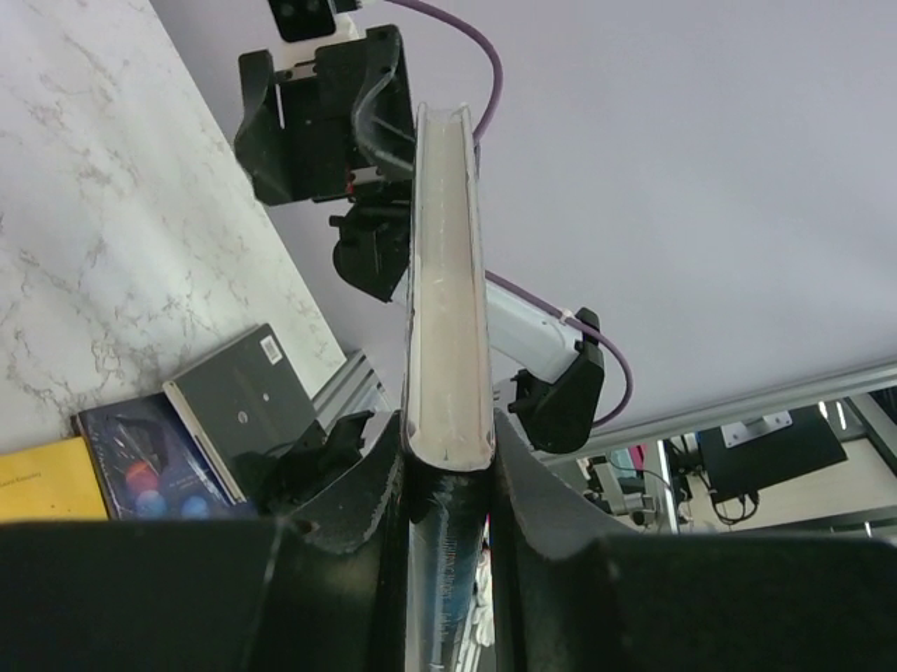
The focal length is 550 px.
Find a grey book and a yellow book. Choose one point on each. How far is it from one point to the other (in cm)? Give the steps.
Grey book: pixel (241, 402), depth ≈ 64.2 cm
Yellow book: pixel (48, 482), depth ≈ 45.4 cm
Offset in the image plane ≈ 10.0 cm
Depth offset = 64.2 − 45.4 = 18.8 cm
Straight-line distance = √(offset in the image plane² + depth offset²) = √(10.0² + 18.8²) = 21.3 cm
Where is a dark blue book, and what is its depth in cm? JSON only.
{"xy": [154, 475], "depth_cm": 53.4}
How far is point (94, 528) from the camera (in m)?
0.034
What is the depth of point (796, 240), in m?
0.759
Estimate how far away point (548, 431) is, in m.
0.544
